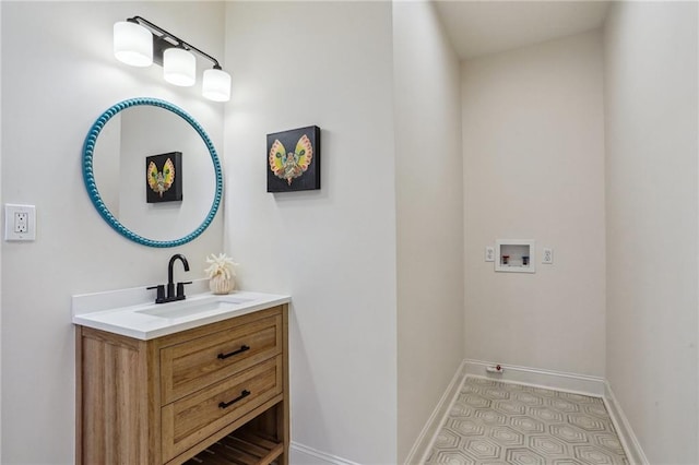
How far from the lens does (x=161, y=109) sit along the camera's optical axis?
1770 mm

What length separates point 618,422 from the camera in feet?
6.81

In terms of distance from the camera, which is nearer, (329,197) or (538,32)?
(329,197)

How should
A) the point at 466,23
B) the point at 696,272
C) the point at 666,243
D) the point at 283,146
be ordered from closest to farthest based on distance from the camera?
the point at 696,272 < the point at 666,243 < the point at 283,146 < the point at 466,23

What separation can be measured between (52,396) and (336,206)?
1361mm

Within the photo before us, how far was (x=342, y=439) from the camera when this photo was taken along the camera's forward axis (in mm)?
1696

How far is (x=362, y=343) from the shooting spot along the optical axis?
5.40 feet

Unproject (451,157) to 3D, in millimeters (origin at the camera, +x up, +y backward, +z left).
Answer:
(549, -2605, -750)

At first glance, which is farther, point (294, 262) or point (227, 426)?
point (294, 262)

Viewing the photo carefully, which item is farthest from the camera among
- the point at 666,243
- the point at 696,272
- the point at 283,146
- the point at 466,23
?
the point at 466,23

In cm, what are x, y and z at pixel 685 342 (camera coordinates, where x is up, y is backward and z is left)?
(-38, -123, -116)

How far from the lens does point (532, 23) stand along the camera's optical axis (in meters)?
2.44

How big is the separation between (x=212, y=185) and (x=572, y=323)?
8.74 ft

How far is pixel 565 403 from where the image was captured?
2.40m

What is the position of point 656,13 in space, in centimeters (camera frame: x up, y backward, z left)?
(90, -146, -127)

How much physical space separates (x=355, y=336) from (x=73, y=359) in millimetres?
1161

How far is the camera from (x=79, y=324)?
4.65ft

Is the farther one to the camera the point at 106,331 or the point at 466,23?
the point at 466,23

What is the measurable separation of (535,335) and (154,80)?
300cm

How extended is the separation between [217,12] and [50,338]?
188cm

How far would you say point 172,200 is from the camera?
1.82 meters

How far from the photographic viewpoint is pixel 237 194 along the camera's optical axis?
205 centimetres

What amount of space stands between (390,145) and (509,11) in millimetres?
1534
